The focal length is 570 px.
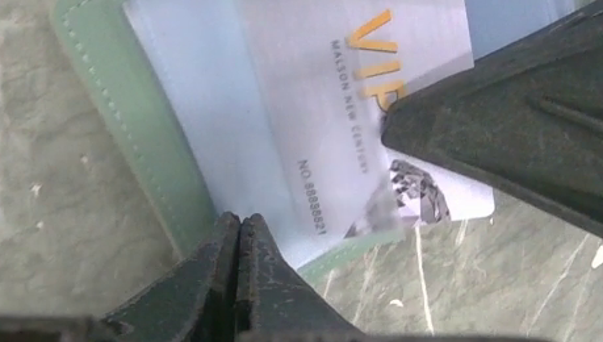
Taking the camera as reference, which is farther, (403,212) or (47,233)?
(403,212)

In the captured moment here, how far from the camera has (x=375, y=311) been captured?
0.196m

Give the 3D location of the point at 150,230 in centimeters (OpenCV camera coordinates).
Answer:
(-4.1, 1.6, 15.1)

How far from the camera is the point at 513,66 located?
0.135 m

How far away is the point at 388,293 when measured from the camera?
197 mm

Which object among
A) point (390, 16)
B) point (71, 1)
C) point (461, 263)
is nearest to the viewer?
point (71, 1)

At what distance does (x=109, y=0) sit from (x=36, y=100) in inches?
1.15

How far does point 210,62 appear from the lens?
0.461ft

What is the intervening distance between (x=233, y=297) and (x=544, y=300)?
7.04 inches

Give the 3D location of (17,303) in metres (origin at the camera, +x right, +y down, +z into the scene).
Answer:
(-0.072, 0.034, 0.140)

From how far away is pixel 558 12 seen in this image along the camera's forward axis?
19.4cm

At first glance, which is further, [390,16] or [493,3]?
[493,3]

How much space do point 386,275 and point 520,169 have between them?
66 mm

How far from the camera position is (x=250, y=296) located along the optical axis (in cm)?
8.9

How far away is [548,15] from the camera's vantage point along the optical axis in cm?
19.3

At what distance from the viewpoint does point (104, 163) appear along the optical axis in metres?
0.141

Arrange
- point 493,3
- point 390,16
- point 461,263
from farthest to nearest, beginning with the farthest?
point 461,263 > point 493,3 > point 390,16

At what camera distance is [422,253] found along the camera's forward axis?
0.199 metres

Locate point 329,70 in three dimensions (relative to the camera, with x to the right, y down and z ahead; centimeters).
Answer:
(0.7, -2.6, 14.9)

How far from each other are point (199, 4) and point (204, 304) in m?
0.080

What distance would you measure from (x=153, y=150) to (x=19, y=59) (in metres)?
0.038

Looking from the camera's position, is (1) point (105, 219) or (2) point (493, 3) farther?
(2) point (493, 3)

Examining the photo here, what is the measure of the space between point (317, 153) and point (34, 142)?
7.2 centimetres
